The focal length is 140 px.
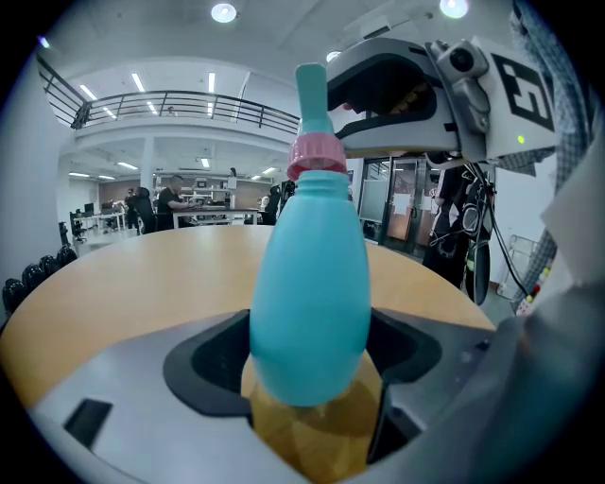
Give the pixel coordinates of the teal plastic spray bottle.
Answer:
(311, 285)

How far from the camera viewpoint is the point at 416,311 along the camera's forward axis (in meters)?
0.16

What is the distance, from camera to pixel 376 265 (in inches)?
12.86
